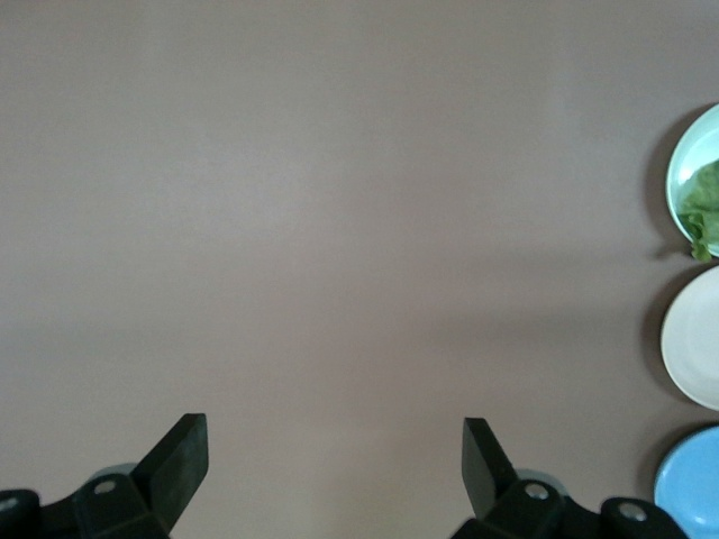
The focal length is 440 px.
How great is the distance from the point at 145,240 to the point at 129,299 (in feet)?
0.281

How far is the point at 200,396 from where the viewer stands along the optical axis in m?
0.612

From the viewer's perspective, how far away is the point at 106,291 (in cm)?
59.9

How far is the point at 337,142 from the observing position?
0.560 m

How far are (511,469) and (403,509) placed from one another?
57.4cm

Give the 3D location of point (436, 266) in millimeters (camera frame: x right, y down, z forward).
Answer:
(97, -10, 575)

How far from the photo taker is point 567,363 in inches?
22.92

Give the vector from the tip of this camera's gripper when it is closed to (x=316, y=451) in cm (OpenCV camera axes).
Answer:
(-5.6, 18.9, 44.9)

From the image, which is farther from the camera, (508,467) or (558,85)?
(558,85)

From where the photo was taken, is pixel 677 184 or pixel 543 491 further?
pixel 677 184

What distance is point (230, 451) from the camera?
620mm

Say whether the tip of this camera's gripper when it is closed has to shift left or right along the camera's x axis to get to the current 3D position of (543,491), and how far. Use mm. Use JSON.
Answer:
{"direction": "right", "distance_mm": 54}

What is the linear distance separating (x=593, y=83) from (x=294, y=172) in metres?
0.390

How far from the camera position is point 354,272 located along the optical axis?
58.1cm

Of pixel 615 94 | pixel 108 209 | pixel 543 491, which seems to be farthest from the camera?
pixel 108 209

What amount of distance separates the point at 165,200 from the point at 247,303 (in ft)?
0.576

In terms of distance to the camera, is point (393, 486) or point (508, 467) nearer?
point (508, 467)

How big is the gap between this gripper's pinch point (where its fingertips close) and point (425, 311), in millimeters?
429

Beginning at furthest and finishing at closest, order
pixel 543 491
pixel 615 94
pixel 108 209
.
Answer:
pixel 108 209 > pixel 615 94 > pixel 543 491

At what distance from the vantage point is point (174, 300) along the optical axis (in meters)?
0.597

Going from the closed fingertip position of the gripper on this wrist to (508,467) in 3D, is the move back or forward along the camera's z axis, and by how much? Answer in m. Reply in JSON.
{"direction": "back", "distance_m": 0.046}

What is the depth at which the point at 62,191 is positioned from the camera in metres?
0.584

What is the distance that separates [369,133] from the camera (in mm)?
556

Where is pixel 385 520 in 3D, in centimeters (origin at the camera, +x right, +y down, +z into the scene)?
(3.3, 35.4, 62.1)

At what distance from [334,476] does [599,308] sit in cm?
43.1

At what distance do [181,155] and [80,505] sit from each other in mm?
541

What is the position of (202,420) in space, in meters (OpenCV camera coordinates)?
(-0.056, 0.051, 0.152)
